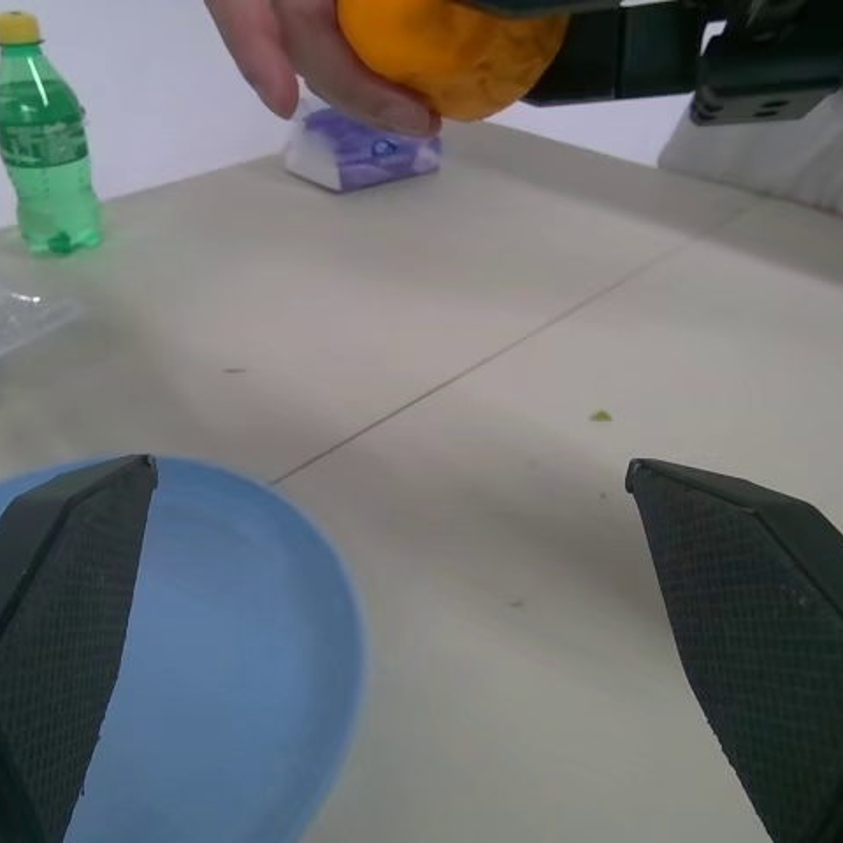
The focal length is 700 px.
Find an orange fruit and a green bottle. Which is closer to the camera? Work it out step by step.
Orange fruit: at (473, 62), depth ≈ 17.5 cm
Green bottle: at (36, 109), depth ≈ 48.6 cm
Depths: 17.5 < 48.6
Closer to the camera: orange fruit
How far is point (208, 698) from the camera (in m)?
0.237
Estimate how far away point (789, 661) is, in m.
0.069
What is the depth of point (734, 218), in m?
0.612
